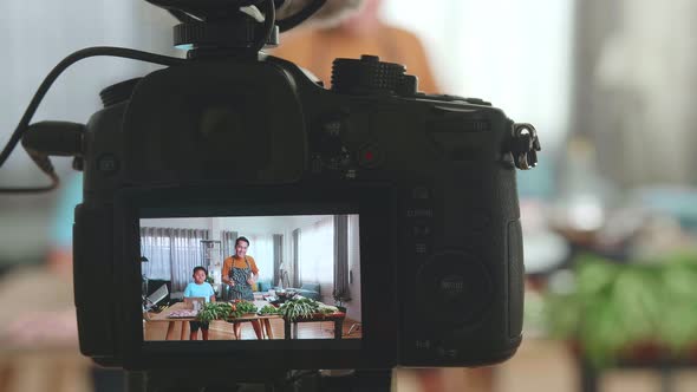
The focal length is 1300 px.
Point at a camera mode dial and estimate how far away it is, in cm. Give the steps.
Position in the image: (371, 77)
Edges: (332, 72), (416, 82)
Span in pixels = sqrt((416 - 332)**2 + (82 - 72)**2) = 85 px
Actual span ~ 2.5 cm
Depth = focal length * actual span / span in pixels = 1300 * 2.5 / 85 = 38.2 cm
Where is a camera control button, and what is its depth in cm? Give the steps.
Position in the image: (455, 288)
Edges: (419, 270), (488, 305)
Span in pixels = sqrt((488 - 419)**2 + (305 - 270)**2) = 77 px
Actual span ~ 2.3 cm
Depth = focal length * actual span / span in pixels = 1300 * 2.3 / 77 = 38.8 cm
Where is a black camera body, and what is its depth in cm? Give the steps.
Position in the image: (308, 169)
Edges: (85, 176), (521, 236)
Span in pixels = sqrt((521 - 85)**2 + (236 - 176)**2) = 440 px
Actual span ~ 13.0 cm
Depth = focal length * actual span / span in pixels = 1300 * 13.0 / 440 = 38.4 cm
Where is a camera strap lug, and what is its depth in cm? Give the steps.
Position in the image: (525, 145)
Edges: (522, 123), (526, 169)
Span in pixels = sqrt((526 - 522)**2 + (169 - 123)**2) = 46 px
Actual span ~ 1.4 cm
Depth = focal length * actual span / span in pixels = 1300 * 1.4 / 46 = 39.6 cm
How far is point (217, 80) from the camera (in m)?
0.359
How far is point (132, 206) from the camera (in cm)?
37.9
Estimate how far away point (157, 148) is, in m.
0.362
